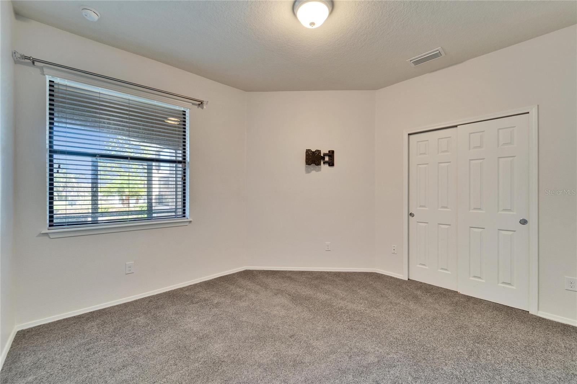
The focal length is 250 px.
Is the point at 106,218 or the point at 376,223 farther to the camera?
the point at 376,223

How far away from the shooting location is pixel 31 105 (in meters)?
2.15

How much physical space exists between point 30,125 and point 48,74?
18.7 inches

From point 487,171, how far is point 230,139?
10.4 feet

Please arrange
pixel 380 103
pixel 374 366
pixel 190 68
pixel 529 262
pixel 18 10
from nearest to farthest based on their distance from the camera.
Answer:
pixel 374 366 < pixel 18 10 < pixel 529 262 < pixel 190 68 < pixel 380 103

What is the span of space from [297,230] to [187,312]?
1837 mm

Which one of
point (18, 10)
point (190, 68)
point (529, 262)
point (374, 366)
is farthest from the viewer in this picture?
point (190, 68)

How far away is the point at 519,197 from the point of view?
251 cm

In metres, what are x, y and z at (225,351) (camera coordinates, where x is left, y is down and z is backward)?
(0.46, 1.15, -1.82)

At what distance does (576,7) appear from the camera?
1.99 m

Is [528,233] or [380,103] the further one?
[380,103]

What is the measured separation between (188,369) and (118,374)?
0.43 meters

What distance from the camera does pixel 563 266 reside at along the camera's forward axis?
226cm

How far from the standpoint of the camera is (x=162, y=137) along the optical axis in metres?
2.94

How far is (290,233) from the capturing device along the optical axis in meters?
3.76

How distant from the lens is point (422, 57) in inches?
107

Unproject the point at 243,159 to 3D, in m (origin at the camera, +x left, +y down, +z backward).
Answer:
(0.67, -0.49, -3.78)

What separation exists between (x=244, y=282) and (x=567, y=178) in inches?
135

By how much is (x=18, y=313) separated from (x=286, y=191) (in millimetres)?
2953

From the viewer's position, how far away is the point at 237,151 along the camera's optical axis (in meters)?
3.70

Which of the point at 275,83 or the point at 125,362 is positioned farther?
the point at 275,83

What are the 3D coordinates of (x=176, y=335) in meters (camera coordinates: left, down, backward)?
(0.90, 1.15, -2.02)

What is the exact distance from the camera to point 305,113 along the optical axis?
3.73m
